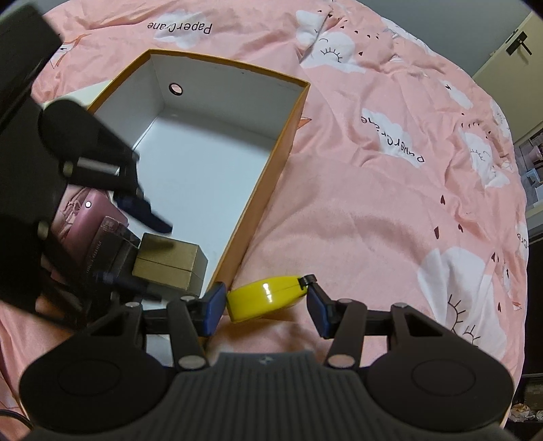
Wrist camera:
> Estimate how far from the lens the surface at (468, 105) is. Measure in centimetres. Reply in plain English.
From the viewpoint of this photo, the surface at (468, 105) is 63.7 centimetres away.
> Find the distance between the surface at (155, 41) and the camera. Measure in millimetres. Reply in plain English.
Looking through the camera, the surface at (155, 41) is about 402 millimetres away.
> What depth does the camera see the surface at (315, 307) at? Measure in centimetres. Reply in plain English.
Looking through the camera, the surface at (315, 307) is about 11.3 centimetres away.
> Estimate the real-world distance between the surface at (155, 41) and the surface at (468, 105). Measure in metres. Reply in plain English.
The Euclidean distance from the surface at (155, 41) to the surface at (468, 105) measures 1.015 metres.
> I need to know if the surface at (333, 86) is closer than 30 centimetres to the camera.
no
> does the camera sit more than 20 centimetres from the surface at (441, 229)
yes
